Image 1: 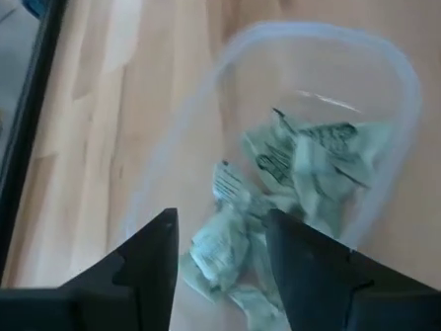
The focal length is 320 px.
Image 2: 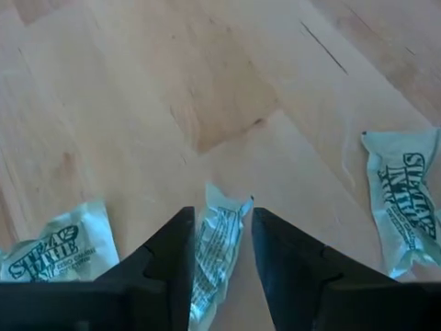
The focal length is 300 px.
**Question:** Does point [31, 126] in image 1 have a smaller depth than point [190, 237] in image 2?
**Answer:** no

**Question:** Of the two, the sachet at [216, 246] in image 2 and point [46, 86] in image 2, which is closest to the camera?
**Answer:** the sachet at [216, 246] in image 2

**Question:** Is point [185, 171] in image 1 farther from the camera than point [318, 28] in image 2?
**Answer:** yes

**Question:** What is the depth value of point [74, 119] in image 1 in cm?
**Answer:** 29.6 cm

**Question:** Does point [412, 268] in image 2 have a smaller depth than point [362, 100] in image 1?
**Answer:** yes

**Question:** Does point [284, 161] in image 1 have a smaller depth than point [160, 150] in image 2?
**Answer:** no

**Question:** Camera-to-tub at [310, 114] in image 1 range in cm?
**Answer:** 17.7 cm

